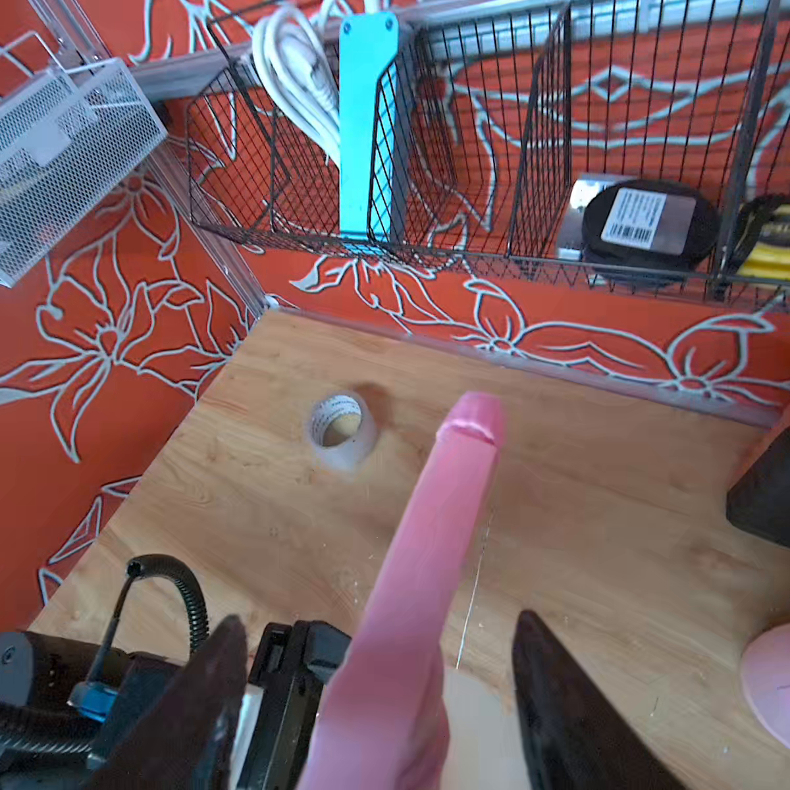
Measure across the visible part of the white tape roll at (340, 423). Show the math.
Real span ≈ 10.2 cm
Edge pixels: (324, 399), (359, 462)
Span in the image = √((359 − 324)² + (462 − 399)²) = 72 px
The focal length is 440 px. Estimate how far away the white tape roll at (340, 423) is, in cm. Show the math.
Distance = focal length × real span / span in the image = 440 × 10.2 / 72 = 62.3 cm
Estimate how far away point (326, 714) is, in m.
0.097
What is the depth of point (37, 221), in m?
0.459
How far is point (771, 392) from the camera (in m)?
0.479
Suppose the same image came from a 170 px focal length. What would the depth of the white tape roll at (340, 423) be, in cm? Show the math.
Distance = focal length × real span / span in the image = 170 × 10.2 / 72 = 24.1 cm
